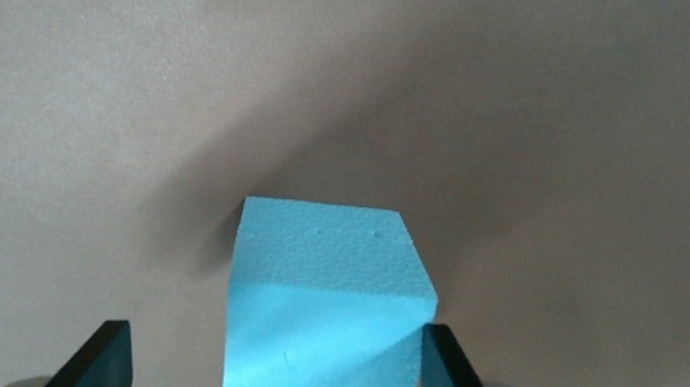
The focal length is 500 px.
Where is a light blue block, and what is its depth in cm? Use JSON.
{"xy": [334, 299], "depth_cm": 13.8}
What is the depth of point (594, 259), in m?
0.201
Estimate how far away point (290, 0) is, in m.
0.166
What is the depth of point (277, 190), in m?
0.188
